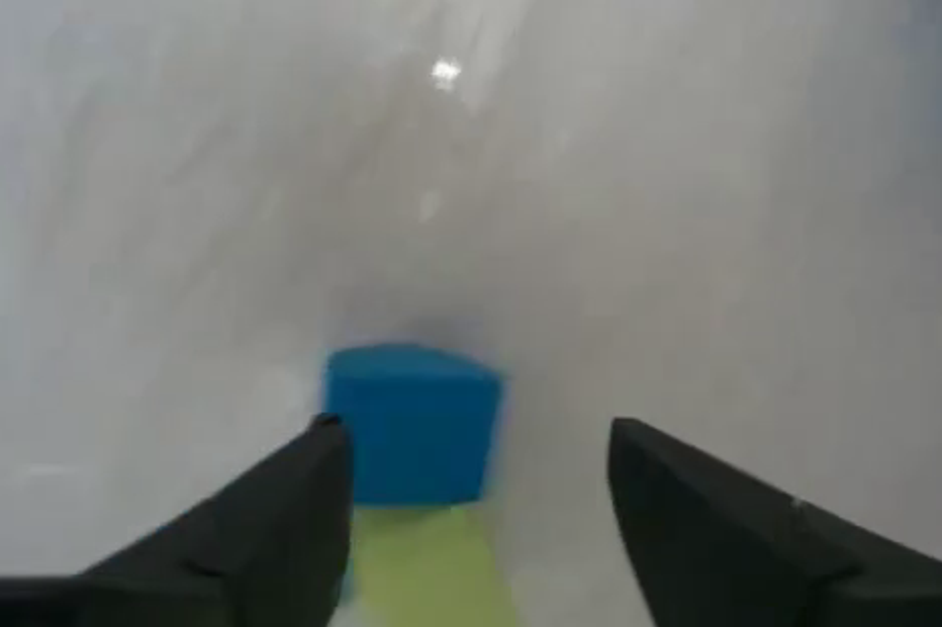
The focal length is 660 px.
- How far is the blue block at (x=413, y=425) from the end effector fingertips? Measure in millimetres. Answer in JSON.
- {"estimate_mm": 19}
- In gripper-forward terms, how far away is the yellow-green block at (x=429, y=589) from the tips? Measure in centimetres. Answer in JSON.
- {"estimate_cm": 1.5}
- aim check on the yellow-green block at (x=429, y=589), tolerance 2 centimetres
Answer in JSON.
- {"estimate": false}
